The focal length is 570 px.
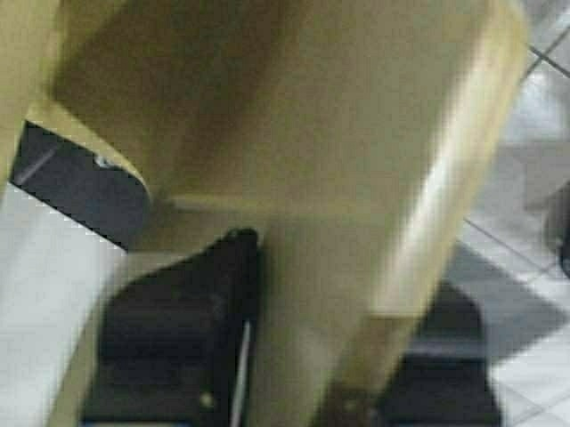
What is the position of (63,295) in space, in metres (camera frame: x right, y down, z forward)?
(-0.354, 0.139, 0.827)

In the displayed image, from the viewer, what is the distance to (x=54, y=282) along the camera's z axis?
0.832 meters

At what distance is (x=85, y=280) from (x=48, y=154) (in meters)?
0.247

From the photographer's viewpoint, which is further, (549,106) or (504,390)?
(504,390)

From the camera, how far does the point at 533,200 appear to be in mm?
895

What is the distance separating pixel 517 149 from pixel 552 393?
544 millimetres

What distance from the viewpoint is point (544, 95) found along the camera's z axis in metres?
0.802

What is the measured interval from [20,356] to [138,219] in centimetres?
31.1

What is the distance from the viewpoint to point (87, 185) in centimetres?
97.3

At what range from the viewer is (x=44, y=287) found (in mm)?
818

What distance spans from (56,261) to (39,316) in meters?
0.096

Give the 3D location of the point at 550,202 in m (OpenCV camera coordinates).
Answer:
(0.373, 0.004, 0.889)

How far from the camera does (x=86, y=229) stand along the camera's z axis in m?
0.914

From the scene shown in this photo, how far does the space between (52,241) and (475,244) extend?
675 mm

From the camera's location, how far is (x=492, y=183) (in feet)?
2.939

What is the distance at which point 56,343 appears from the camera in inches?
30.61

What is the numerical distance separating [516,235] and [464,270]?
0.114m

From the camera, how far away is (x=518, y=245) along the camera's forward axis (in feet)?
3.102

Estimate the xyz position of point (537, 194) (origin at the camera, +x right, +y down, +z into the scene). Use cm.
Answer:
(35.2, -0.8, 88.8)
